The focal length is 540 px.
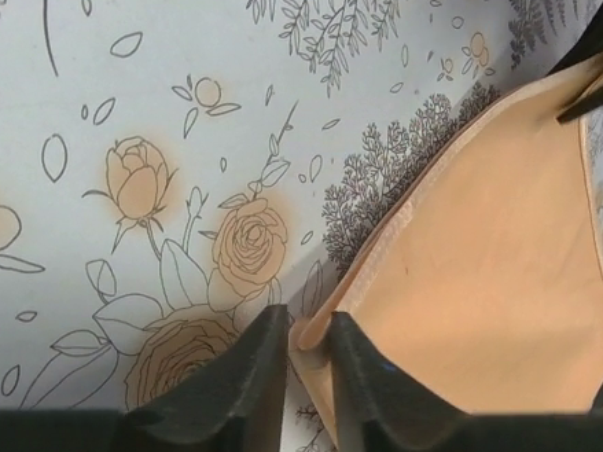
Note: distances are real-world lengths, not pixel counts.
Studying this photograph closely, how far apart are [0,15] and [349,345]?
95 mm

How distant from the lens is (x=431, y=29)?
20.6cm

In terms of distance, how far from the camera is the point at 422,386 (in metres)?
0.088

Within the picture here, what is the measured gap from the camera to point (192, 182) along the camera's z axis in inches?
5.52

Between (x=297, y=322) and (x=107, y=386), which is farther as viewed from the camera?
(x=297, y=322)

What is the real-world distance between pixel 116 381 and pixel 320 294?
72mm

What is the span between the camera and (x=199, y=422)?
0.072 m

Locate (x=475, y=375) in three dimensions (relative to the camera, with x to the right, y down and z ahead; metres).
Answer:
(0.083, 0.071, 0.250)

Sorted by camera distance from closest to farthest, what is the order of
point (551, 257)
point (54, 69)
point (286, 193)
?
point (54, 69)
point (286, 193)
point (551, 257)

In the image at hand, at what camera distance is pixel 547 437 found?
0.032 meters

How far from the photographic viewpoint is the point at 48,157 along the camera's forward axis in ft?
0.378

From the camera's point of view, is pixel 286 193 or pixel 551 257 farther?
pixel 551 257

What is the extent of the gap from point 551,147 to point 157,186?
0.751 ft

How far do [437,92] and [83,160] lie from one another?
5.62 inches

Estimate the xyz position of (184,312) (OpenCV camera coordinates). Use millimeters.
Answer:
(-31, 23, 142)

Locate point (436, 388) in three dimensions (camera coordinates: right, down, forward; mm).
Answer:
(58, 70, 227)

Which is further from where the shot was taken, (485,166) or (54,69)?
(485,166)

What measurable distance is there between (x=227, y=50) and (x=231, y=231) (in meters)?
0.048

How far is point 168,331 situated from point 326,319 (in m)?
0.048

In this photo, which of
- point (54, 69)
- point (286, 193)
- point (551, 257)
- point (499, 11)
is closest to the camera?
point (54, 69)

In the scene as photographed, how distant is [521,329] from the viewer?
282 millimetres

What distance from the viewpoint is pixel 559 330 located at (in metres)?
0.319

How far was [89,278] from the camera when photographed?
0.124m
